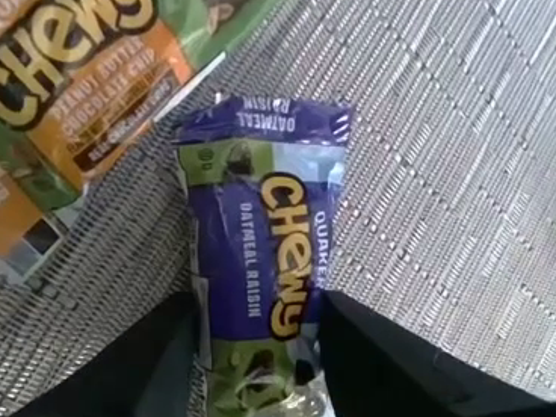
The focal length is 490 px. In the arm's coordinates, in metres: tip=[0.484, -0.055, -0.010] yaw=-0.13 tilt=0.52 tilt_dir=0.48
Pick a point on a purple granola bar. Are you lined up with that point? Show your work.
Purple granola bar: pixel (263, 278)
Spot straight below the gripper: (256, 309)
Error right in the image ≈ -0.008 m
Error up in the image ≈ 0.011 m
Image right, in the arm's axes = (cos(yaw), sin(yaw)) = (cos(-0.13), sin(-0.13)) = (0.992, -0.130)
Image up, in the arm's axes = (-sin(yaw), cos(yaw)) = (0.130, 0.992)
Move = error right × image right + error up × image up = -0.008 × (0.992, -0.130) + 0.011 × (0.130, 0.992) = (-0.007, 0.012) m
New position = tip + move = (0.484, -0.055) + (-0.007, 0.012) = (0.477, -0.043) m
Distance to move = √((-0.007)² + 0.012²) = 0.014 m
Lined up (within 0.02 m)? 0.014 < 0.02, so yes
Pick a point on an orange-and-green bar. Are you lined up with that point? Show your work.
Orange-and-green bar: pixel (18, 59)
Spot straight below the gripper: (256, 309)
Error right in the image ≈ -0.049 m
Error up in the image ≈ 0.046 m
Image right, in the arm's axes = (cos(yaw), sin(yaw)) = (cos(-0.13), sin(-0.13)) = (0.992, -0.130)
Image up, in the arm's axes = (-sin(yaw), cos(yaw)) = (0.130, 0.992)
Move = error right × image right + error up × image up = -0.049 × (0.992, -0.130) + 0.046 × (0.130, 0.992) = (-0.043, 0.052) m
New position = tip + move = (0.484, -0.055) + (-0.043, 0.052) = (0.441, -0.003) m
Distance to move = √((-0.043)² + 0.052²) = 0.067 m
Lined up (within 0.02 m)? 0.067 ≥ 0.02, so no
